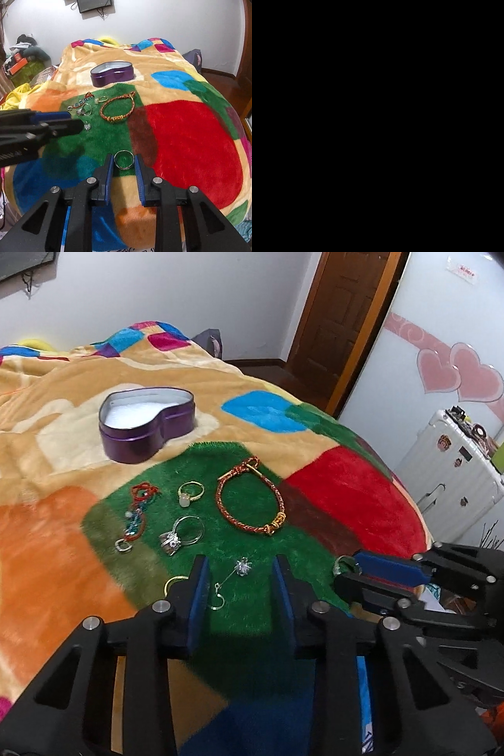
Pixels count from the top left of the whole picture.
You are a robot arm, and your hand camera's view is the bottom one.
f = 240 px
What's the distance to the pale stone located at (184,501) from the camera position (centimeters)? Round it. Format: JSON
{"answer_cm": 16}
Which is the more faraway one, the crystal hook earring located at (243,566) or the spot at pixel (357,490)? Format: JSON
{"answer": "spot at pixel (357,490)"}
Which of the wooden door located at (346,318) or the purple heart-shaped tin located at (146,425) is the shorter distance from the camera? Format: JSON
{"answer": "purple heart-shaped tin"}
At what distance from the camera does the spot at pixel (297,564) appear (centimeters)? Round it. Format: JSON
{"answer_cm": 15}
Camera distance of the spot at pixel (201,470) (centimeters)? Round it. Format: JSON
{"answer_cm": 19}
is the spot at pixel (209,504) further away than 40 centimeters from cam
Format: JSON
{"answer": false}
